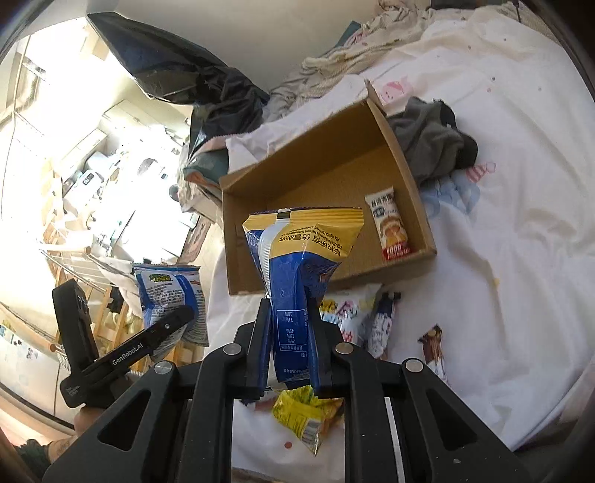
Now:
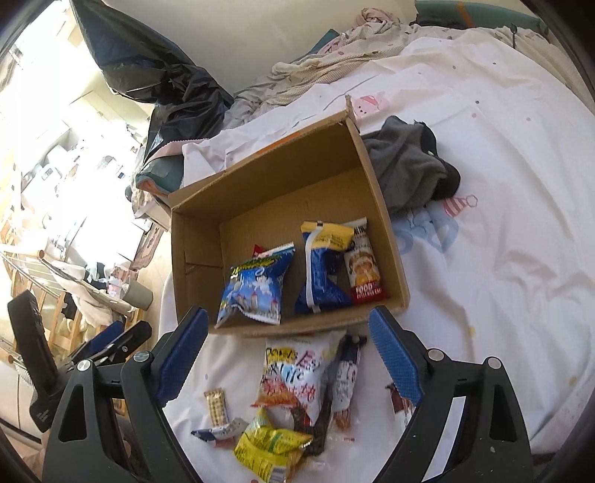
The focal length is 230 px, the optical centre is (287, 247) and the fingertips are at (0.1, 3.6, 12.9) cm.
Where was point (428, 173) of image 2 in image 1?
[448, 144]
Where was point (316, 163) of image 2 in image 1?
[348, 141]
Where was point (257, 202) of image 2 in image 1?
[300, 181]
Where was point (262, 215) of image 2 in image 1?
[305, 193]
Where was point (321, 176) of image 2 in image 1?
[353, 154]
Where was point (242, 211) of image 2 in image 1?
[286, 191]
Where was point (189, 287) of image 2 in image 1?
[240, 258]
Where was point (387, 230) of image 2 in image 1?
[411, 196]
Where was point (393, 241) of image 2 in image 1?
[418, 206]
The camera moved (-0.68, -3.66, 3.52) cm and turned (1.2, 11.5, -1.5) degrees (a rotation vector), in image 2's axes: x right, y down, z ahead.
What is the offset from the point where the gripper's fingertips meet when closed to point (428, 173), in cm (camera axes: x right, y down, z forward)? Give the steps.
Match in image 1: (448, 144)
Lens distortion: too large to triangulate
Depth ~ 23.3 cm
Right of the camera ~ 17.3 cm
Down from the camera ~ -9.0 cm
From the fingertips = (right, down, depth) - fingertips = (17.3, -9.0, 23.3) - (0.1, 3.6, 12.9) = (17.2, -12.6, 10.4) cm
Would closing now pinch that exact spot? no
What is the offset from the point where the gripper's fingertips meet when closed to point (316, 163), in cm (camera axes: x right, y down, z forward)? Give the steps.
Match in image 1: (348, 141)
Lens distortion: too large to triangulate
Depth ~ 26.4 cm
Right of the camera ~ 3.5 cm
Down from the camera ~ -10.2 cm
From the fingertips = (right, down, depth) - fingertips = (3.5, -10.2, 26.4) - (0.1, 3.6, 12.9) = (3.4, -13.8, 13.5) cm
Would closing now pinch that exact spot? no
